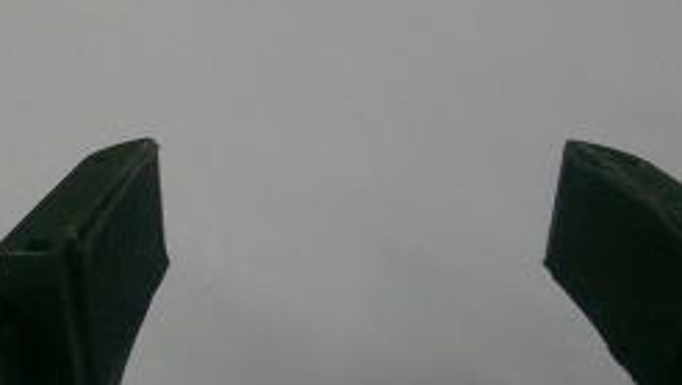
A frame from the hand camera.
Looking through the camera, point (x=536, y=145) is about 0.218 metres away.
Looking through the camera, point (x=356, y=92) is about 0.244 metres away.
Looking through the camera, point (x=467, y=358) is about 0.161 metres away.
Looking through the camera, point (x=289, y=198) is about 0.204 metres away.
